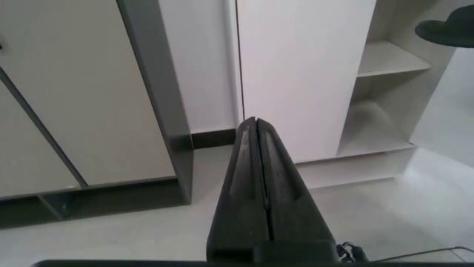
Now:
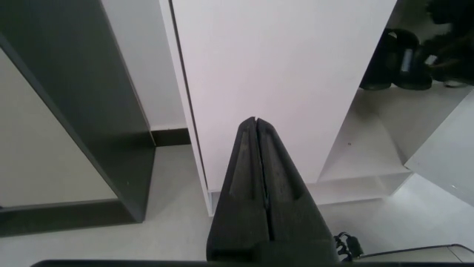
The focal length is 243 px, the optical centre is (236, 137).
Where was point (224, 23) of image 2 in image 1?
[266, 26]
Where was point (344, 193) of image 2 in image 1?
[361, 173]
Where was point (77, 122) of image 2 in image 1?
[158, 105]
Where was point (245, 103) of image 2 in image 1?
[279, 84]
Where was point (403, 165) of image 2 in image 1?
[407, 142]
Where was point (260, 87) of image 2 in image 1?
[289, 70]
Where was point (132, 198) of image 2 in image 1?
[184, 180]
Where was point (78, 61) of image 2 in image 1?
[156, 66]
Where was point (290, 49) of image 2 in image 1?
[309, 41]
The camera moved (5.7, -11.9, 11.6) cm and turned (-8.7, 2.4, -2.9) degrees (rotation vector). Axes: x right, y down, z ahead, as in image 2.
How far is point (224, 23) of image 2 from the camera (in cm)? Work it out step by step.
Match in image 1: (266, 26)
Lens distortion: small
Without the rotation = (266, 26) rotated by (8.7, -2.4, 2.9) degrees = (265, -20)
Disparity in y = -20 − 23 = -43 px
Pixels from centre = -20 − 137 = -157 px
Depth = (focal length × move down − pixels from centre × move ahead) ÷ disparity = (243 × (-11.9) − (-157) × 11.6) ÷ (-43) = (-2891.7 − (-1821.2)) ÷ (-43) = -1070.5 ÷ (-43) = 24.9 cm
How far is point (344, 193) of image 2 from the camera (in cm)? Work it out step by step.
Match in image 1: (361, 173)
Lens distortion: small
Without the rotation = (361, 173) rotated by (8.7, -2.4, 2.9) degrees = (346, 141)
Disparity in y = 141 − 193 = -52 px
Pixels from centre = 141 − 137 = 4 px
Depth = (focal length × move down − pixels from centre × move ahead) ÷ disparity = (243 × (-11.9) − 4 × 11.6) ÷ (-52) = (-2891.7 − 46.4) ÷ (-52) = -2938.1 ÷ (-52) = 56.5 cm
